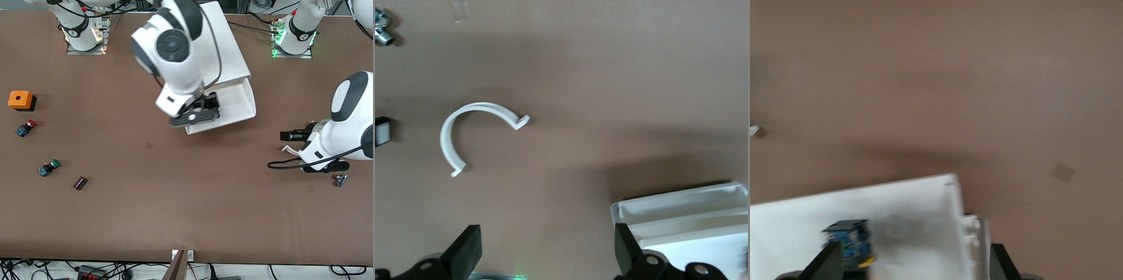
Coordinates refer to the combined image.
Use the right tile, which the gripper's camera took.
> What is the vertical displacement of the yellow button @ (867, 262) from the gripper axis in the end effector's frame, in cm? Just the number. Positive means down.
5.0
> How much farther forward along the tool axis is the yellow button @ (867, 262) than the fingertips, in cm? Just the number.
7.0
> Compute the lateral displacement of the yellow button @ (867, 262) from the center of the fingertips. In cm, please. Just the number. Positive means right.
-5.4
